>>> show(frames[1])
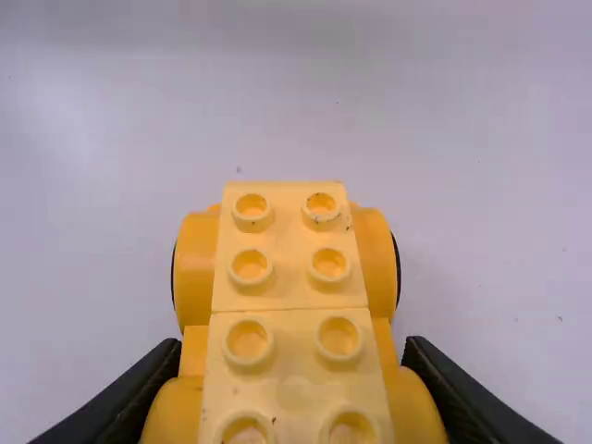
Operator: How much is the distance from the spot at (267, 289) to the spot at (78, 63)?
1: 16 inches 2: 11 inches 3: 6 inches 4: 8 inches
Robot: 4
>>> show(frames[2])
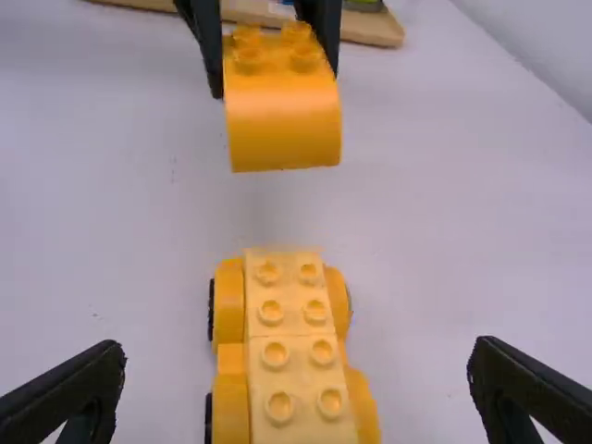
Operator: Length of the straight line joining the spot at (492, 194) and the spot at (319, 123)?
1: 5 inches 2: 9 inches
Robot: 2
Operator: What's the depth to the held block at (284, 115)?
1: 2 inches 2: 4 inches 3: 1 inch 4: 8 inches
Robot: 2
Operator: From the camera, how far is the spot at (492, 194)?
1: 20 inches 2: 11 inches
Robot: 2
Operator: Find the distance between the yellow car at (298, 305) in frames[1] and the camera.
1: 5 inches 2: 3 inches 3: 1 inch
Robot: 2
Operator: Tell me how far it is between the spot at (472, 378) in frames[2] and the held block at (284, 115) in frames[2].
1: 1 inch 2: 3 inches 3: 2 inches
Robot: 2
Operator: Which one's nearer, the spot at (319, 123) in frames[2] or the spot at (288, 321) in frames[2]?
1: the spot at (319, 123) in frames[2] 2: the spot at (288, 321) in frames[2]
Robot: 1
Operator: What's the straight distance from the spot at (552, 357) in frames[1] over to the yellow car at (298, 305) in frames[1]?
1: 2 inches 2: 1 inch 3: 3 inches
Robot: 3
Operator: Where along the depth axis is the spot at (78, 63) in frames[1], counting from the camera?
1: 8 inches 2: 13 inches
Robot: 1
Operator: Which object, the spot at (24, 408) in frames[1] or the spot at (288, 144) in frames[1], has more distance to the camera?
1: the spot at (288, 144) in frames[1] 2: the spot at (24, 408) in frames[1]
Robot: 1
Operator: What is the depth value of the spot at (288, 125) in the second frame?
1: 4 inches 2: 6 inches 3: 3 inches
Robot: 1
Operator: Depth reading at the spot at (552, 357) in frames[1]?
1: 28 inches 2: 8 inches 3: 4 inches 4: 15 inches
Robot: 3
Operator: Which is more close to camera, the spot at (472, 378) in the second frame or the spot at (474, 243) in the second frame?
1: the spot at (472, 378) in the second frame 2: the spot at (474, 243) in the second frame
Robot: 1
